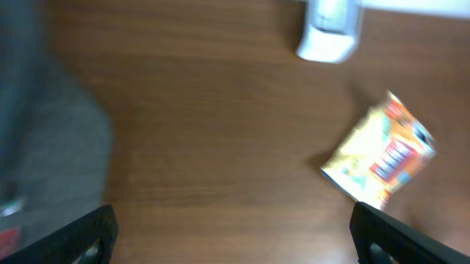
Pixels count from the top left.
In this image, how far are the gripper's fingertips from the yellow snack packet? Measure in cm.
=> 43.9
